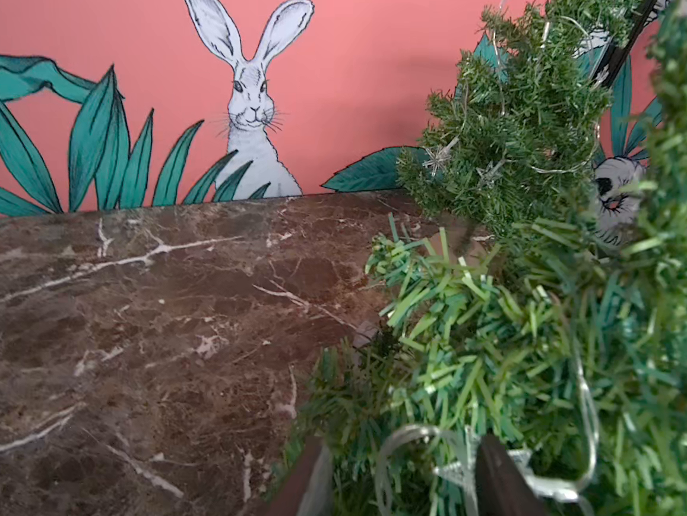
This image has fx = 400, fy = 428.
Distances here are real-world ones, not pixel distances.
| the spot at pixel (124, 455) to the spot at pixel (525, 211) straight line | 44.6 cm |
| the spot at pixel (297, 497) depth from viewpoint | 7.9 cm |
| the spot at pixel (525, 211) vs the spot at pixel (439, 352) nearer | the spot at pixel (439, 352) |
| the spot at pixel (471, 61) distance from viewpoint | 37.5 cm |
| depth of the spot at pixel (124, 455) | 40.3 cm |
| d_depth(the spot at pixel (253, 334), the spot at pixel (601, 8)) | 18.1 cm |
